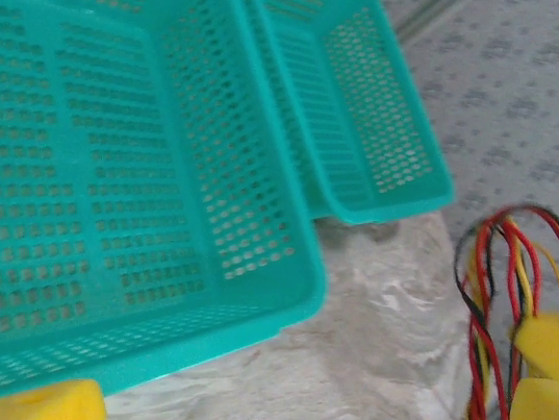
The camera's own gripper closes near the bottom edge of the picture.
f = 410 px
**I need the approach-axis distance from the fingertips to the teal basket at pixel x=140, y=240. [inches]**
about 9.3 inches

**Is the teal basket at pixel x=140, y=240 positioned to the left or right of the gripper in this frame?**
left

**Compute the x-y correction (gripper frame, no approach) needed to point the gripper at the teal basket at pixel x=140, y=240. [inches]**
left: 5.4 inches, down: 2.6 inches

